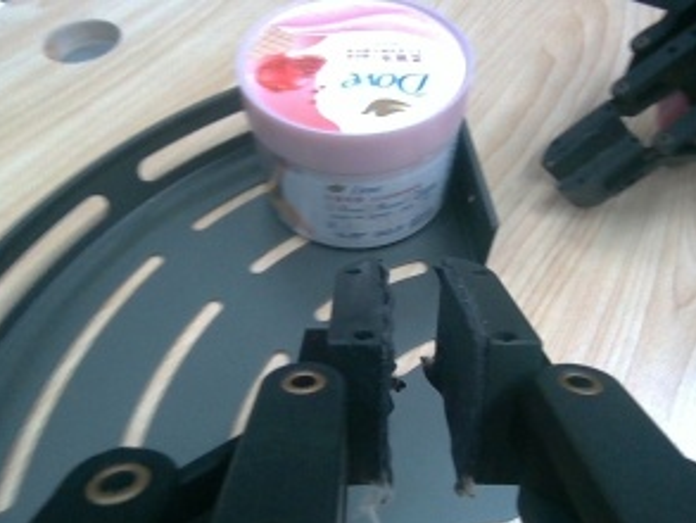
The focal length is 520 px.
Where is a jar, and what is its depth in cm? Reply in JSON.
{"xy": [352, 84], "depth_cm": 20.0}
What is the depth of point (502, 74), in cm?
32.2
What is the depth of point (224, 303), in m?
0.229
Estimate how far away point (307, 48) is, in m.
0.212
